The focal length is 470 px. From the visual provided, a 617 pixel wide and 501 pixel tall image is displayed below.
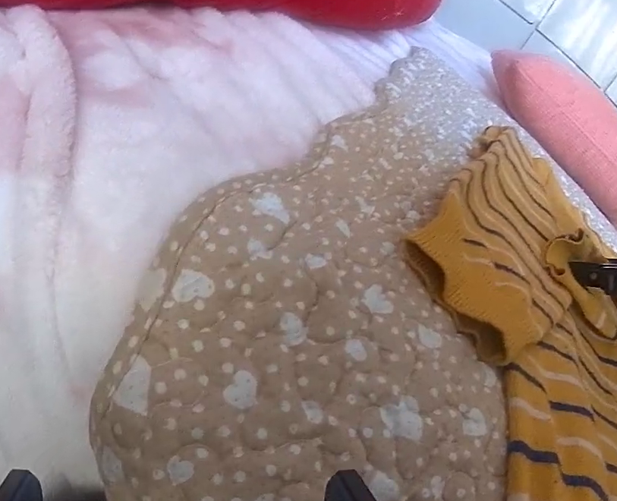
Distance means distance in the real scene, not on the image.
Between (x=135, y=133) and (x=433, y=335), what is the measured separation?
14.9cm

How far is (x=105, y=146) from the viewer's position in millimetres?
173

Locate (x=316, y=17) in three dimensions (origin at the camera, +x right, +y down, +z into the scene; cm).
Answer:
(2.3, -24.3, 44.6)

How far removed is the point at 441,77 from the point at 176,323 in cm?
54.2

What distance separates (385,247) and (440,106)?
0.336 metres

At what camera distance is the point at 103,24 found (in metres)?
0.277

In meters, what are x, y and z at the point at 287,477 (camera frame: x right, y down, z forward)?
(-0.004, 0.068, 0.129)

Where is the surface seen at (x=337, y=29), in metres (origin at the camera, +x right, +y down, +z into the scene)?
(0.048, -0.260, 0.510)

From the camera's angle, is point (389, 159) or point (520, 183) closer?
point (389, 159)

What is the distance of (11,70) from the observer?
0.588ft

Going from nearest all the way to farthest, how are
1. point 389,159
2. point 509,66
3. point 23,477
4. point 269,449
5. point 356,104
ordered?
point 23,477 < point 269,449 < point 389,159 < point 356,104 < point 509,66

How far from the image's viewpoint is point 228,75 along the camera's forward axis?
0.941ft

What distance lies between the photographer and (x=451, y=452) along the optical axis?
6.28 inches

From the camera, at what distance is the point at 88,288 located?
0.145m

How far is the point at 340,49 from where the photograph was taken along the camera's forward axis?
45.4 centimetres

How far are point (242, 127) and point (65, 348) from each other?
0.151 m

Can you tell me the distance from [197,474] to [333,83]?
0.309 meters

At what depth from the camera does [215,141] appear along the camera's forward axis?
8.57 inches

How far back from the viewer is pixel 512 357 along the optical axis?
19.8cm

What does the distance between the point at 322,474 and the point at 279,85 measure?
25.1 cm

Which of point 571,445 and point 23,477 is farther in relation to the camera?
point 571,445

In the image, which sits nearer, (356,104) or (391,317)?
(391,317)

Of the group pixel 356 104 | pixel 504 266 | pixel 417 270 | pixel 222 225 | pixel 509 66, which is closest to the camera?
pixel 222 225
